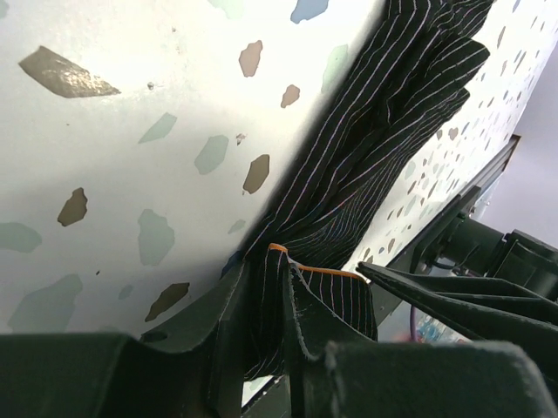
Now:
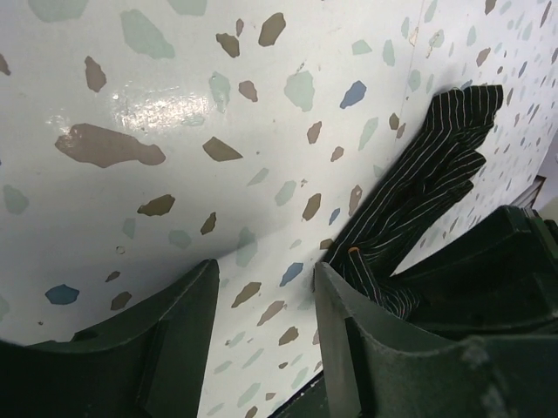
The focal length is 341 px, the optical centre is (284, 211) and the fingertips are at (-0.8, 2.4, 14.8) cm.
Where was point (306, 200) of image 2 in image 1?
[247, 165]
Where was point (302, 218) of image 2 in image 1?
[242, 190]
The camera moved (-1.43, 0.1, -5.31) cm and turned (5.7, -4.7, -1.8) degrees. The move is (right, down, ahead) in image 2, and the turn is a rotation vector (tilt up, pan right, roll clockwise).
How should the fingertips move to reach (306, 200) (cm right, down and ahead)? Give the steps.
Same point in image 1: (247, 165)
Lens distortion: small
Corrected for the turn = (247, 165) rotated by (-5.7, 4.7, 1.8) degrees = (276, 199)
Disparity in x = 276 - 306 = -30 px
Pixels from centre = 276 - 284 = -8 px
Depth = (focal length * move right - pixels from centre * move ahead) / disparity = (341 * (-1.43) - (-8) * (-5.31)) / (-30) = (-487.63 - 42.48) / (-30) = -530.11 / (-30) = 17.7 cm
Right of the camera = (x - centre x) * depth / focal length = (306 - 284) * 17.7 / 341 = 1.1 cm
Down from the camera = (y - centre y) * depth / focal length = (200 - 211) * 17.7 / 341 = -0.6 cm
Offset = (right, down, depth) - fingertips = (1.1, -0.6, 17.7) - (-0.8, 2.4, 14.8) = (1.9, -3.0, 2.9) cm
Between the fingers? no
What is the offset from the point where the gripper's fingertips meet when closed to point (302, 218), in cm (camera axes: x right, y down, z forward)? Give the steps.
Same point in image 1: (242, 190)
Lens distortion: small
Corrected for the turn = (242, 190) rotated by (-5.7, 4.7, 1.8) degrees = (270, 223)
Disparity in x = 270 - 302 = -32 px
Pixels from centre = 270 - 284 = -14 px
Depth = (focal length * move right - pixels from centre * move ahead) / disparity = (341 * (-1.43) - (-14) * (-5.31)) / (-32) = (-487.63 - 74.34) / (-32) = -561.97 / (-32) = 17.6 cm
Right of the camera = (x - centre x) * depth / focal length = (302 - 284) * 17.6 / 341 = 0.9 cm
Down from the camera = (y - centre y) * depth / focal length = (218 - 211) * 17.6 / 341 = 0.4 cm
Offset = (right, down, depth) - fingertips = (0.9, 0.4, 17.6) - (-0.8, 2.4, 14.8) = (1.7, -2.0, 2.8) cm
Between the fingers? no
